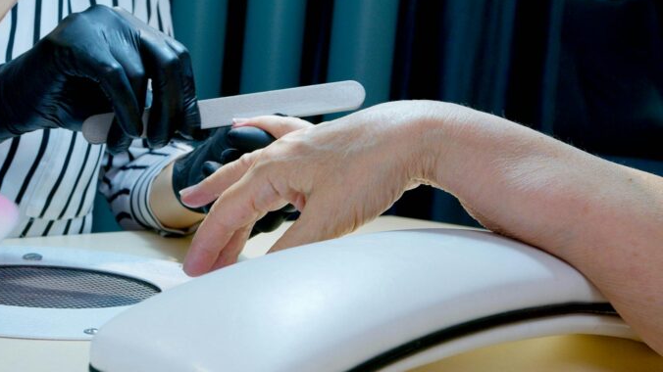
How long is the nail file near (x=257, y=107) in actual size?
roughly 175 millimetres
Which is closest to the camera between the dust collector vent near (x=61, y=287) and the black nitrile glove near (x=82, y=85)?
the dust collector vent
